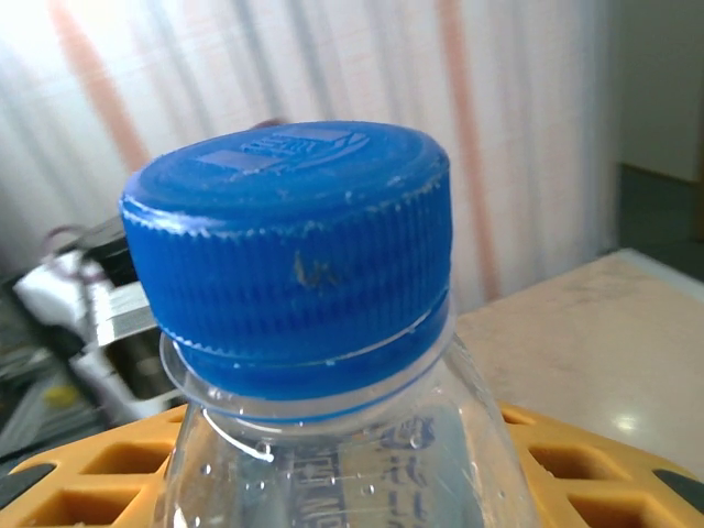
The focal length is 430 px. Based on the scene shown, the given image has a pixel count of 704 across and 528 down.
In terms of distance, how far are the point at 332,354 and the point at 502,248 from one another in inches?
33.88

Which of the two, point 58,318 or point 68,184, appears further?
point 68,184

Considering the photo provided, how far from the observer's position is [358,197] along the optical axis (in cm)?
6.0

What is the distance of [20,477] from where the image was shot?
0.202ft

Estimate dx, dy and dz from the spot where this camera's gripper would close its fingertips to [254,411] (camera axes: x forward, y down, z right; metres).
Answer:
(-0.023, -0.009, -0.016)

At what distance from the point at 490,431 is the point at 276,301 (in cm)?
4.4

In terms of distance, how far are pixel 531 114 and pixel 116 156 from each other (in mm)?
690

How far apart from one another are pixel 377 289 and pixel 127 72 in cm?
67.5

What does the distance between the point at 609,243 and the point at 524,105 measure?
14.23 inches

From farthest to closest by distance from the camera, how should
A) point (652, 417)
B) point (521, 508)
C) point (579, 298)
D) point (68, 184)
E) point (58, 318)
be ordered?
point (579, 298) > point (68, 184) > point (652, 417) > point (58, 318) > point (521, 508)

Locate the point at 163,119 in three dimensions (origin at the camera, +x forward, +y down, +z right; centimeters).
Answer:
(63.5, -20.9, -27.4)

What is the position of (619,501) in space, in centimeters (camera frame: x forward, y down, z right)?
(5.8, 3.3, 3.7)

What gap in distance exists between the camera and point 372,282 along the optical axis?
6.4cm

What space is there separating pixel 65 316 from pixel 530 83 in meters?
0.76

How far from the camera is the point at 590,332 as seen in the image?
698 millimetres

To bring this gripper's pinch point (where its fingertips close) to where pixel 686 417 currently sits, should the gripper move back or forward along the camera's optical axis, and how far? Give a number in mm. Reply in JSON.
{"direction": "forward", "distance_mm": 443}

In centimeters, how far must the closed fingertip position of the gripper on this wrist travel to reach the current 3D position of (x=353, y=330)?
3.6

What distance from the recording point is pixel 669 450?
50.9 cm

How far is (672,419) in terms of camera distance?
1.767 feet

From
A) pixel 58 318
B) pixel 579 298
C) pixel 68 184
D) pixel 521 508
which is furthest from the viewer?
pixel 579 298

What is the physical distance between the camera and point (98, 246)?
0.746 feet

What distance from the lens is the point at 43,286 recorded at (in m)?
0.41

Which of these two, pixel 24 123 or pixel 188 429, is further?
pixel 24 123

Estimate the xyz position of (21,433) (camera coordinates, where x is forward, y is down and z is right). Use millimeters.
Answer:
(894, 359, -682)

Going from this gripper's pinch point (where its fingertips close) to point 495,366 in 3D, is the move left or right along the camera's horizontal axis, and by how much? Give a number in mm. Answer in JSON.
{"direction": "right", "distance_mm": 234}

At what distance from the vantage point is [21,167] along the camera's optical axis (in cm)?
61.8

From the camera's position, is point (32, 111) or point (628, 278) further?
point (628, 278)
